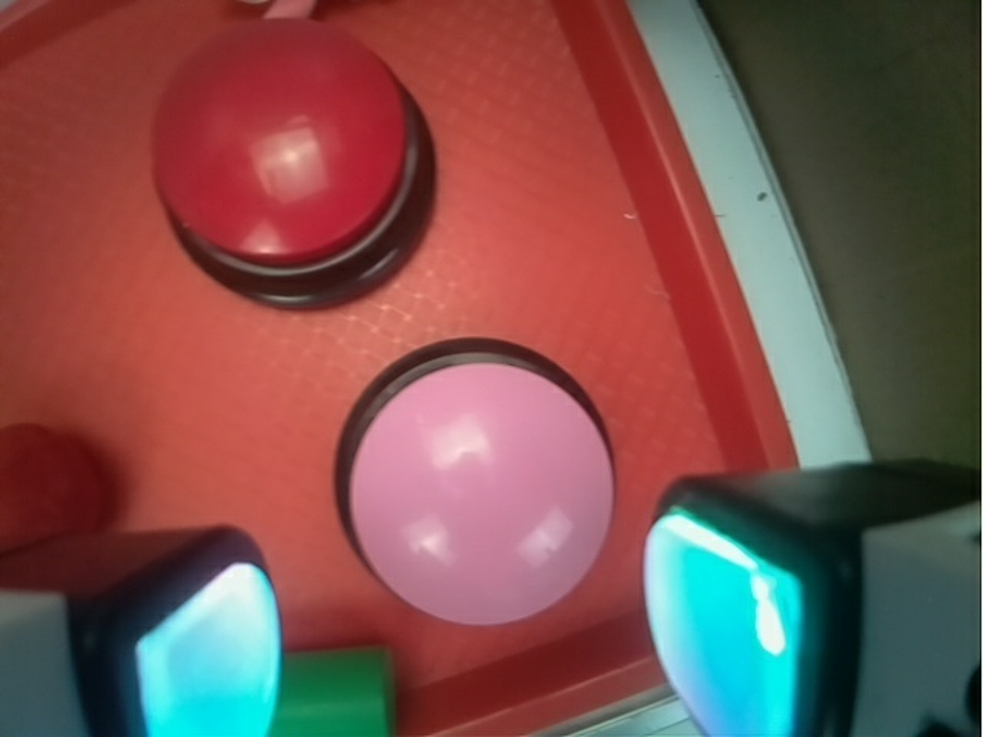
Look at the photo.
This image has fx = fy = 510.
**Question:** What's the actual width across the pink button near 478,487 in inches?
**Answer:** Best guess: 3.0in.

